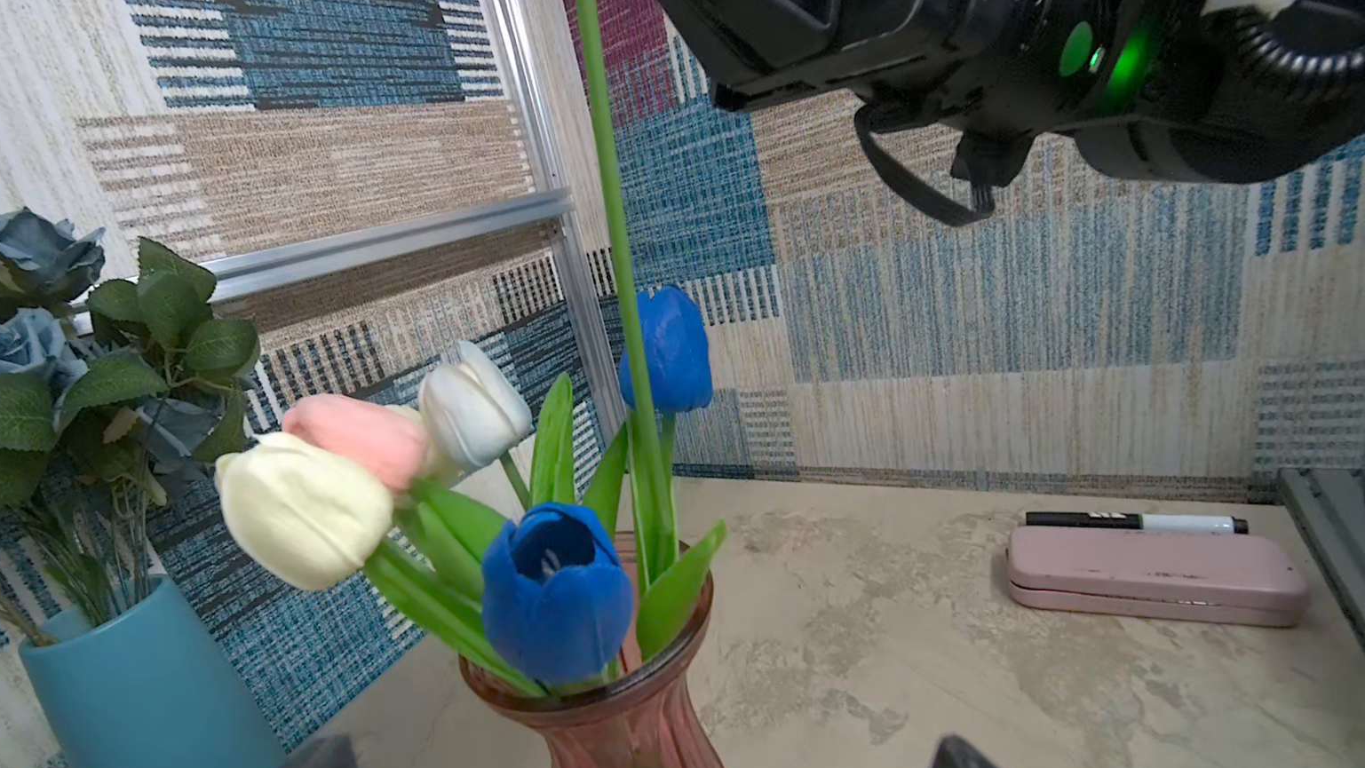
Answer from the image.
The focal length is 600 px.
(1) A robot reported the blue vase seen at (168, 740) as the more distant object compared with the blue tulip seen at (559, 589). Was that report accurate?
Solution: Yes
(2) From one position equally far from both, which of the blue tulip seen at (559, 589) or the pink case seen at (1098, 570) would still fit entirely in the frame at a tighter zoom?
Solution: The blue tulip
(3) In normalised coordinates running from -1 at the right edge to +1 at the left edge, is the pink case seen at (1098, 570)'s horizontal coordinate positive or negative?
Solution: Negative
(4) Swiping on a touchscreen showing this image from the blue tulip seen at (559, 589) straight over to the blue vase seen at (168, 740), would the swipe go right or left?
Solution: Left
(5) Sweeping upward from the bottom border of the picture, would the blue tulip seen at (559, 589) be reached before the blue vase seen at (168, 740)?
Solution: No
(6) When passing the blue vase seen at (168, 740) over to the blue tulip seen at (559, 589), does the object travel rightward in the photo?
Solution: Yes
